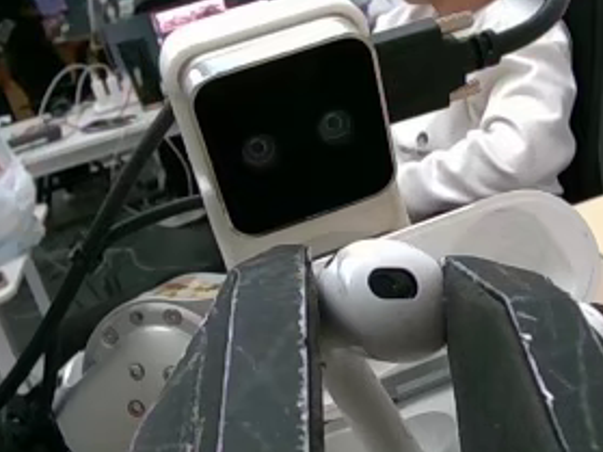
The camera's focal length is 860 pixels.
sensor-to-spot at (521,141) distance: 105.0cm
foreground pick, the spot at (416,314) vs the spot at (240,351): the spot at (240,351)
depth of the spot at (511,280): 8.6cm
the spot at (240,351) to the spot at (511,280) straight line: 3.1cm
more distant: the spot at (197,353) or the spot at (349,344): the spot at (349,344)
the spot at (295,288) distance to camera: 8.2cm
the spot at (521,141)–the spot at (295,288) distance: 101.2cm
